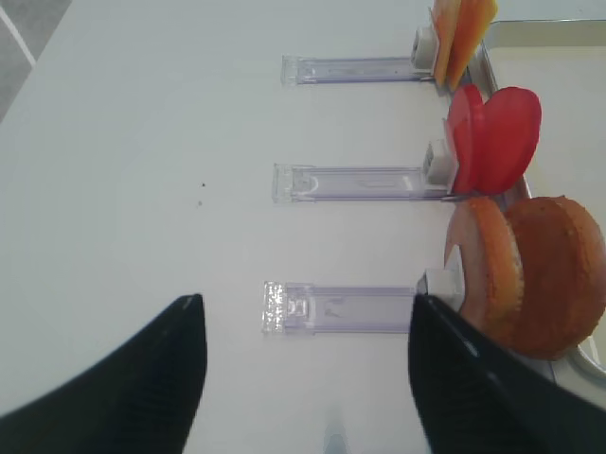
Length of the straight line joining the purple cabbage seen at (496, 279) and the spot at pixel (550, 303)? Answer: Not in view
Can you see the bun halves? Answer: Yes
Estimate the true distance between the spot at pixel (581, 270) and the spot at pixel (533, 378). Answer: 7.7 in
